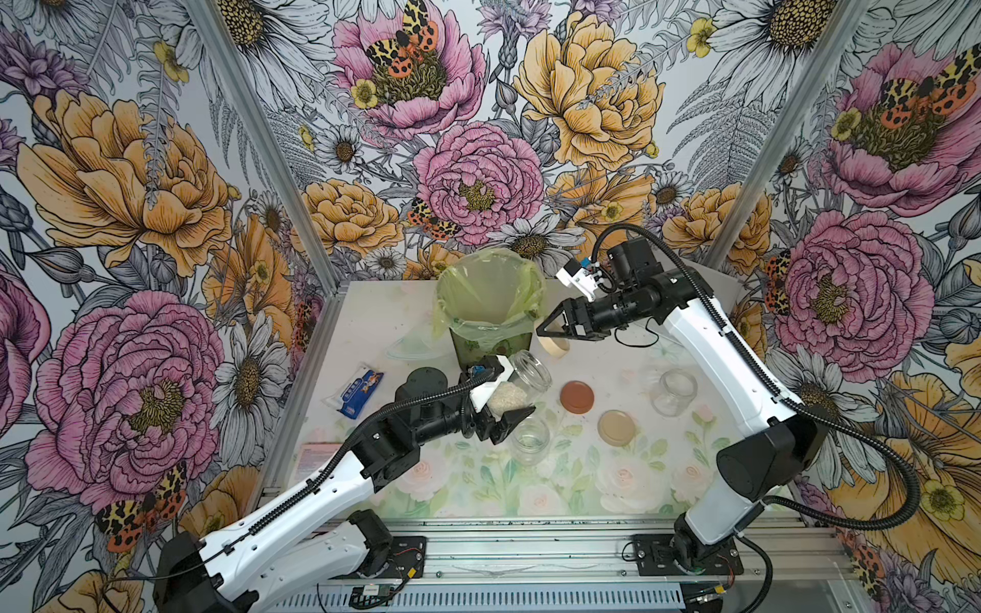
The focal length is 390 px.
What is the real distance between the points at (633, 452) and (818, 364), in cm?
43.2
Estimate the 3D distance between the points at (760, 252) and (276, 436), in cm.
131.2
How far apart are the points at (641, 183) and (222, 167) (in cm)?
96.1
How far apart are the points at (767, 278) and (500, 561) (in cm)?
91.2
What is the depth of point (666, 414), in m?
0.95
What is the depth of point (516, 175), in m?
1.00
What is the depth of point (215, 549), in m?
0.42
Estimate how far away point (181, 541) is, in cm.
42.0
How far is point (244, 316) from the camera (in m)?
0.86
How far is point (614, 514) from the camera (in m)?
0.81
